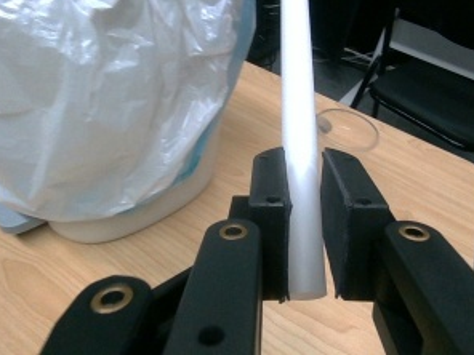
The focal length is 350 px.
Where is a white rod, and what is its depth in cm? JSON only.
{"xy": [305, 247], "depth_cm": 9.4}
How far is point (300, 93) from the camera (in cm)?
13.0
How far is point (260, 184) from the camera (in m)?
0.085
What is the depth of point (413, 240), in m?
0.068
